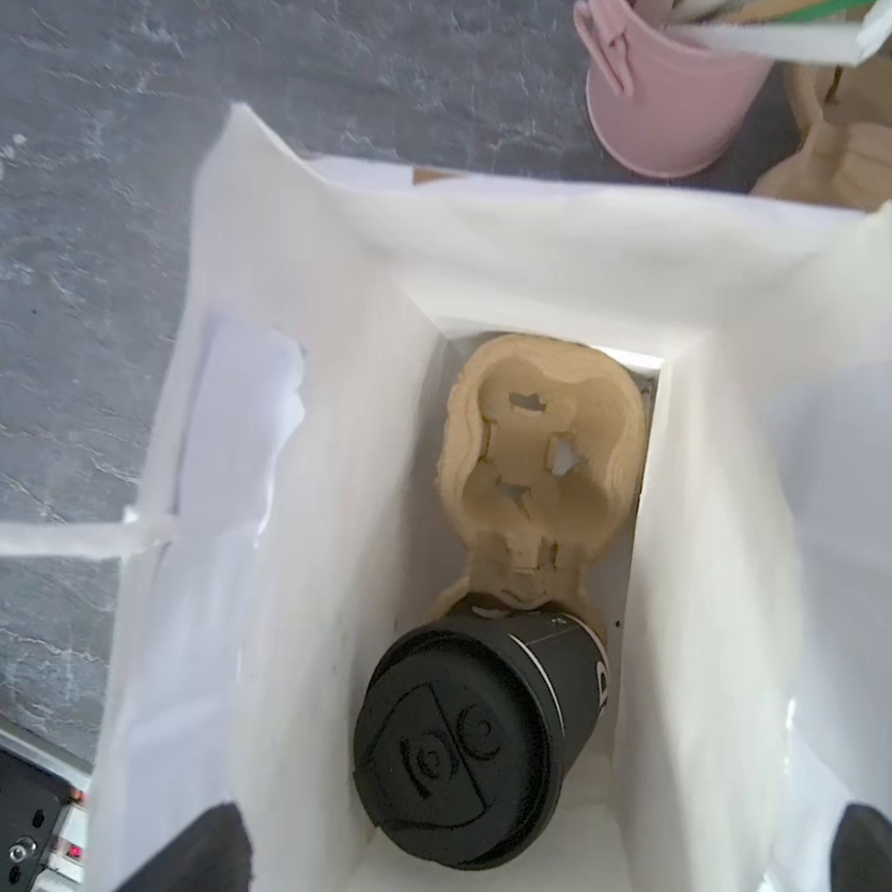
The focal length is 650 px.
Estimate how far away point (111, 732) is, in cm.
12.3
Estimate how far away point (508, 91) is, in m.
0.372
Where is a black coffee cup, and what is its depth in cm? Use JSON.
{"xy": [486, 691], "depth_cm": 23.4}
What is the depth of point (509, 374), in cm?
31.9
